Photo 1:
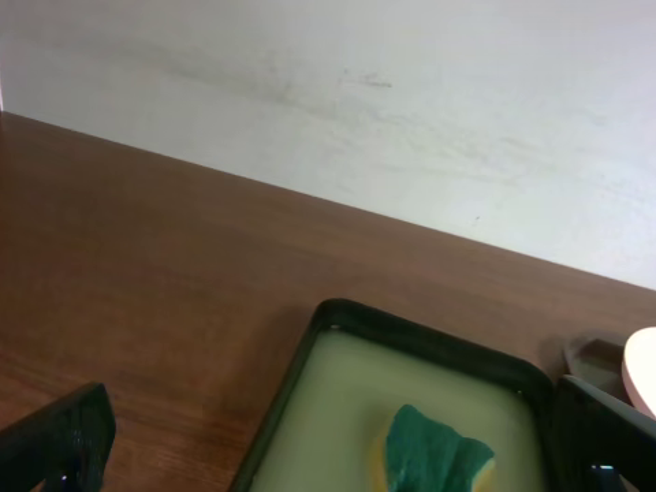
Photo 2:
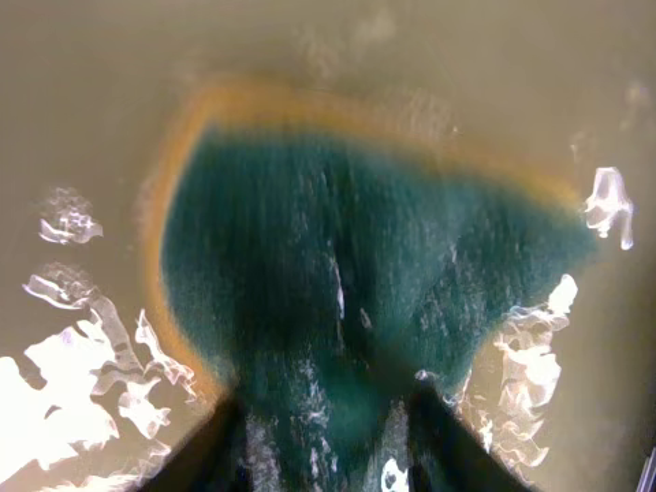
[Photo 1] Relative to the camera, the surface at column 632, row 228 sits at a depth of 59.2 cm.
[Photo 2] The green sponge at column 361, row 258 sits 8.5 cm from the camera.
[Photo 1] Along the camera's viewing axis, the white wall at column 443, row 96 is 55.4 cm out.
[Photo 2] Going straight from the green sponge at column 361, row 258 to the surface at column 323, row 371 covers 2.3 cm.
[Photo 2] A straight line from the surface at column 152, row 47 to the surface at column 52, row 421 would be 8.6 cm long.
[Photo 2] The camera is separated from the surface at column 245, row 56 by 8.1 cm.
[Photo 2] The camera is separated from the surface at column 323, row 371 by 8.7 cm.
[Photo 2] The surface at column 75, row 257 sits 9.1 cm from the camera.
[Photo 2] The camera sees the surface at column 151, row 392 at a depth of 10.1 cm.
